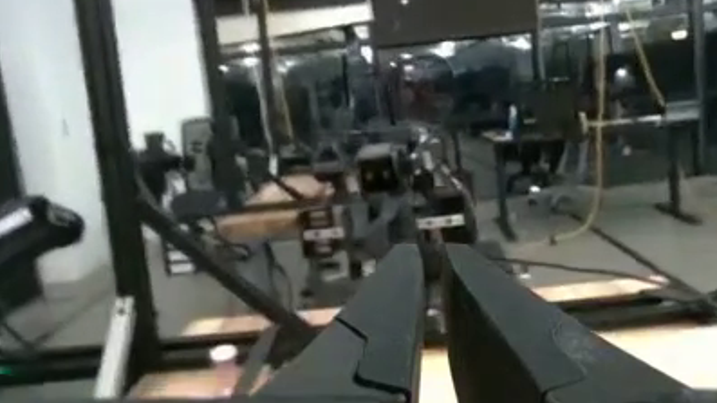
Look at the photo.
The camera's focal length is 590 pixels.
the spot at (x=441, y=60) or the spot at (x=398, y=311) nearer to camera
spot at (x=398, y=311)
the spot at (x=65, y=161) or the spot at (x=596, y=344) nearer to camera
spot at (x=596, y=344)
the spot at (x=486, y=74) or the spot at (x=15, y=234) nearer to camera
spot at (x=15, y=234)
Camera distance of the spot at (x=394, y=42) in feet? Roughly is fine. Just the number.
15
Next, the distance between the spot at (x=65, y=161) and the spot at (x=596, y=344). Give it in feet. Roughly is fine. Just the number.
15
